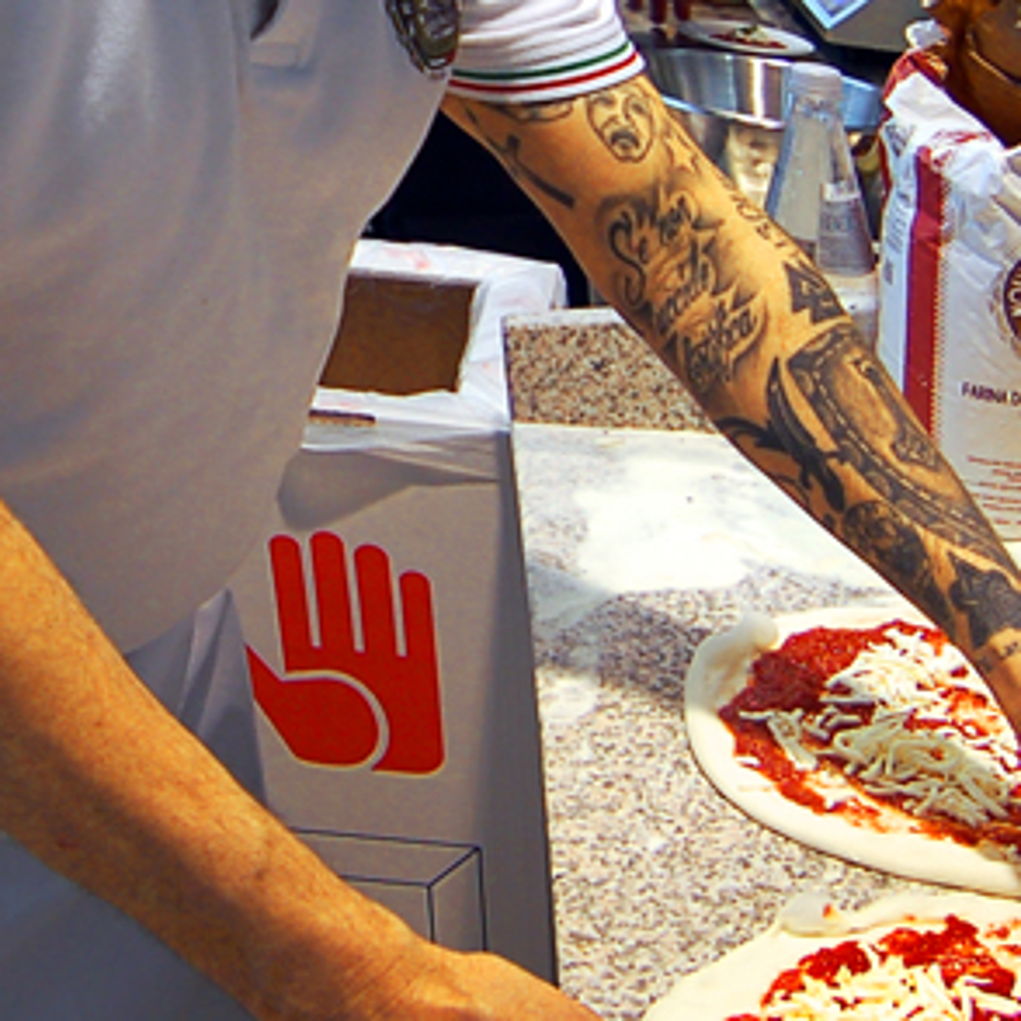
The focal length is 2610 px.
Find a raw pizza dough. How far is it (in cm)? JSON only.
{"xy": [901, 828], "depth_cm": 127.9}
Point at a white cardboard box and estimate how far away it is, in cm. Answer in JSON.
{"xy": [408, 640], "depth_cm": 167.6}
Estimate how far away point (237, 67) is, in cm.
107.4
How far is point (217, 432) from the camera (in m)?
1.165
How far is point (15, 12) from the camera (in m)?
0.994
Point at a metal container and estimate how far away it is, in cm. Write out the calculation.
Location: (741, 105)
Edges: (647, 71), (869, 130)
Apparent size = √((869 - 647)² + (130 - 71)²) = 230 px
Actual size ≈ 18.3 cm
Distance = focal length · actual size / apparent size = 2610 · 18.3 / 230 = 207.7 cm
